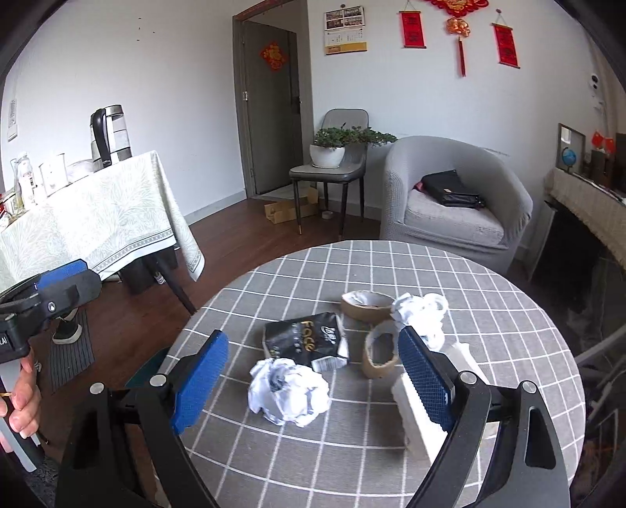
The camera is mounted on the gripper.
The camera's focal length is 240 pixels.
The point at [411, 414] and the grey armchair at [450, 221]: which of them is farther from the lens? grey armchair
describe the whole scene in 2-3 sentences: A living room with a dark wood floor and white walls hung with red decorations and a calendar. In front is a round table with crumpled white paper, tape rolls and a black packet, with a gripper over it. Behind it are a covered armchair, a chair holding a potted plant, and a cloth-covered side table with a kettle.
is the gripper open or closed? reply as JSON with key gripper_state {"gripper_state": "open"}
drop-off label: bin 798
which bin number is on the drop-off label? bin 798
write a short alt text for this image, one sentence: A gripper with blue pads reaches over a round table with a grey checked cloth, holding crumpled paper, tape rolls and a black packet.
